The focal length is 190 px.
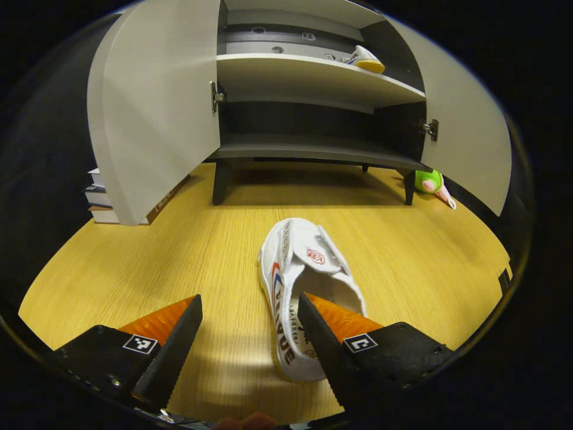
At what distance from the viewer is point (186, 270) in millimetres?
206

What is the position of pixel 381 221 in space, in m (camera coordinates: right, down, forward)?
(0.187, 0.013, 0.339)

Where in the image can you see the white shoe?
(304, 286)

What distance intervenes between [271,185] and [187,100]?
1.026 feet

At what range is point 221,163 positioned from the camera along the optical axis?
302 millimetres

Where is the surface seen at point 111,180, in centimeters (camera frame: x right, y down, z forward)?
(-9.7, -2.3, 7.2)

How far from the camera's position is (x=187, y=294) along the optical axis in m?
0.177

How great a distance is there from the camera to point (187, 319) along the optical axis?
9.7 cm

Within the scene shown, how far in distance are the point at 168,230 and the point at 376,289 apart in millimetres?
325

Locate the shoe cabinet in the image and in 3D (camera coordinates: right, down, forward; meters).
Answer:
(316, 146), at (0.059, -0.140, 0.325)

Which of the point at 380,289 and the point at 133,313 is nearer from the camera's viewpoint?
the point at 133,313

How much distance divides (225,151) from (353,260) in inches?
10.27

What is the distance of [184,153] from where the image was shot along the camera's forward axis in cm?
15.5

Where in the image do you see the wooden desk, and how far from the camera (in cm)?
(143, 257), 21.0 cm

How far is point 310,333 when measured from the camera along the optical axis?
0.351 feet

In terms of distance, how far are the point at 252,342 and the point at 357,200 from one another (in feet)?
1.197

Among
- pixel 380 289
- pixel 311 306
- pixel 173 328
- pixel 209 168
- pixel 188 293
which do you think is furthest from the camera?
pixel 209 168

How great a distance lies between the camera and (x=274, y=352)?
5.26 inches

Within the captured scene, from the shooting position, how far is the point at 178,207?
1.090 ft

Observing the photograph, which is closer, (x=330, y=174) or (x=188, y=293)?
(x=188, y=293)
